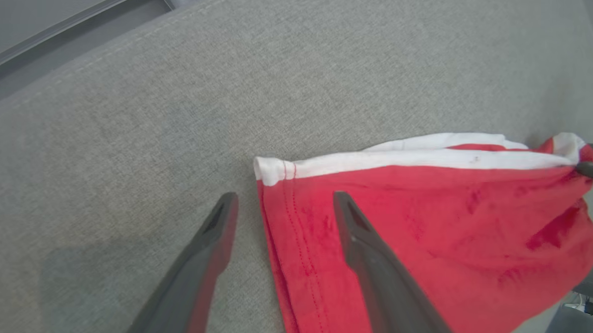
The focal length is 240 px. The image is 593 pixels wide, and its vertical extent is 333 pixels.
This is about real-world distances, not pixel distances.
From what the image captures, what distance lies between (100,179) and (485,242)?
0.860ft

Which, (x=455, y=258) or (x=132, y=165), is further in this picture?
(x=455, y=258)

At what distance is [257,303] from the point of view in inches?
6.09

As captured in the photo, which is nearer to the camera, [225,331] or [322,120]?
[225,331]

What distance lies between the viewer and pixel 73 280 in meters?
0.121

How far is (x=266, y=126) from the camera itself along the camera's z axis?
0.547 feet

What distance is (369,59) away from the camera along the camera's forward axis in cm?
18.0

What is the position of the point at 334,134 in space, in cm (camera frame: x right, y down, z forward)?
(2.9, -2.4, 18.4)

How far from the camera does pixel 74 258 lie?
122mm

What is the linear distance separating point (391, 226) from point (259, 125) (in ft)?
0.369

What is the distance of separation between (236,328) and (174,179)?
99mm

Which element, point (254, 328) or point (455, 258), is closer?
point (254, 328)

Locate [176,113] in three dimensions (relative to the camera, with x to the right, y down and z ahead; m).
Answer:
(-0.073, -0.032, 0.146)

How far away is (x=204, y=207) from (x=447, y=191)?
0.169 metres

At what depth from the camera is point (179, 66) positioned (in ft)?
0.448

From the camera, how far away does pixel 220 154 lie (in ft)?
0.505

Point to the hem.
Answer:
[344, 163]

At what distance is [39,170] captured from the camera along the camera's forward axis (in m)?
0.120
